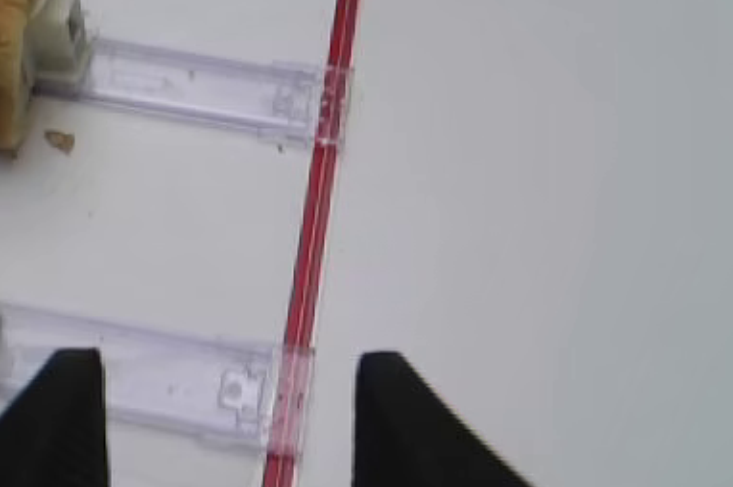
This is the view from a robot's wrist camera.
Prompt: Left/right offset of the red strip with respect to the end effector?
(A) 3cm left (B) 3cm right
Response: (B)

Prompt: How far is the red strip in front of your fingers, counting only the gripper's forward direction?
(A) 21cm (B) 10cm
Response: (A)

